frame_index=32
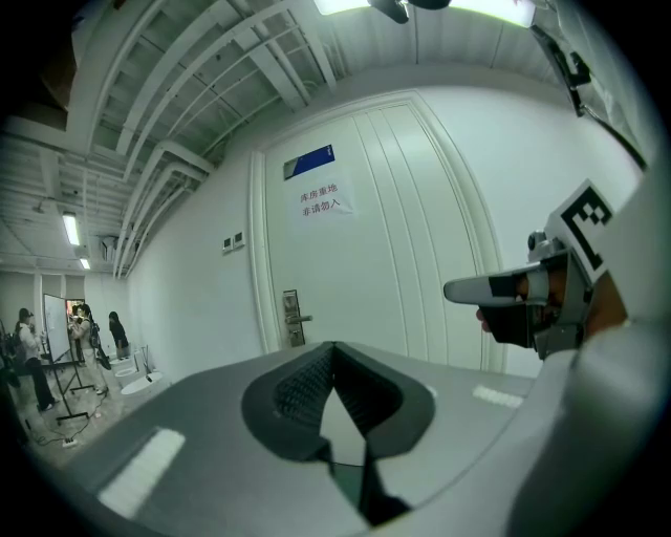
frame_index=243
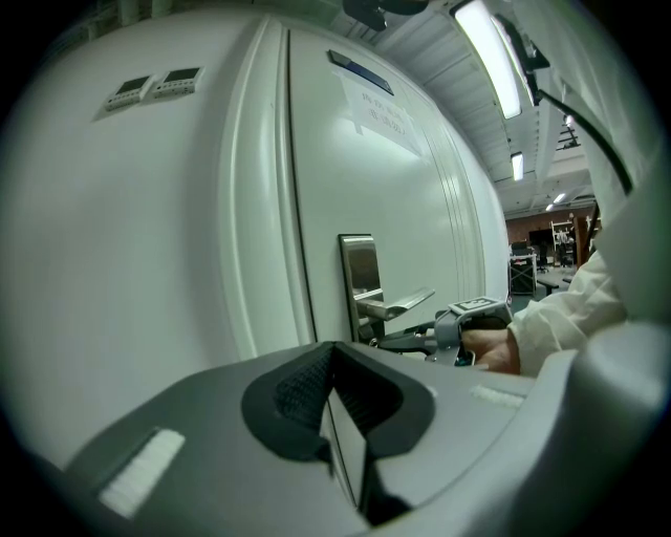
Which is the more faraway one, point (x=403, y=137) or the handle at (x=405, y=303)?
Point (x=403, y=137)
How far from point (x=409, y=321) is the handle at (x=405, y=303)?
14.1cm
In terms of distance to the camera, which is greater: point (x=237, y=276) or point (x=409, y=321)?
Point (x=409, y=321)
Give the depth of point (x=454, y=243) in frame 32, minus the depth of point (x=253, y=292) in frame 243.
35.3cm
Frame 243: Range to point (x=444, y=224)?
46.1cm
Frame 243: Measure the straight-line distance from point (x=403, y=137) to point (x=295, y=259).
49.7cm
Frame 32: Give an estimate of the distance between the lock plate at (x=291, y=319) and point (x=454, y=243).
72.5cm
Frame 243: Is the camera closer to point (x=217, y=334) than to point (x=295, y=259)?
Yes
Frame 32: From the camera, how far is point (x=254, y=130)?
90.5cm
